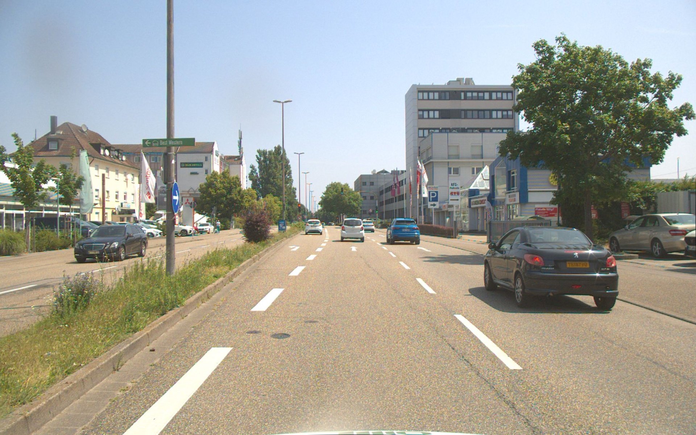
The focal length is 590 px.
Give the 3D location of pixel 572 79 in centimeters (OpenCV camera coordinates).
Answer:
(805, -469, 2149)

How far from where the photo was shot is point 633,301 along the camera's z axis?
11.3 meters

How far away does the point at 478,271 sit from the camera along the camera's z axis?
724 inches

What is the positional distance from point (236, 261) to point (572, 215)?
1497 centimetres

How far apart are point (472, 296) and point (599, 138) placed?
1412 centimetres

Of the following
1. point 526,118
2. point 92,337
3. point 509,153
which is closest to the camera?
point 92,337

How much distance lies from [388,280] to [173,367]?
9.44m

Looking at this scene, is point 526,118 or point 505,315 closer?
point 505,315

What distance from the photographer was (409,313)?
9.96m

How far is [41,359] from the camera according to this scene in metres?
6.04

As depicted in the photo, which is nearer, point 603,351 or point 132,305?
point 603,351

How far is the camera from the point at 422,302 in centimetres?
1133

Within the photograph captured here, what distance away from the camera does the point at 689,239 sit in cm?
1749

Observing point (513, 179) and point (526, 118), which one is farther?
point (513, 179)

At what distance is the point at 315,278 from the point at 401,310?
18.7 ft

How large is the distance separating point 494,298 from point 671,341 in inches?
168

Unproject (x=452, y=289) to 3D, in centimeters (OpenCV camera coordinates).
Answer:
(226, 165, 1340)

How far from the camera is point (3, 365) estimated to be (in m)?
5.69

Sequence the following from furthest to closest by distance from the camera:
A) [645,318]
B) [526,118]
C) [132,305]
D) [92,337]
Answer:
[526,118] → [645,318] → [132,305] → [92,337]

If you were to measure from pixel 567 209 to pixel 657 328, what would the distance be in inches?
684

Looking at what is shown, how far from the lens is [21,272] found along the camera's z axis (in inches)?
848

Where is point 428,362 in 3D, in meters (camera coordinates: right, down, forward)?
(0.85, 1.61, 6.65)

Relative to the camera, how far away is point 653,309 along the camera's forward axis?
10.3 meters
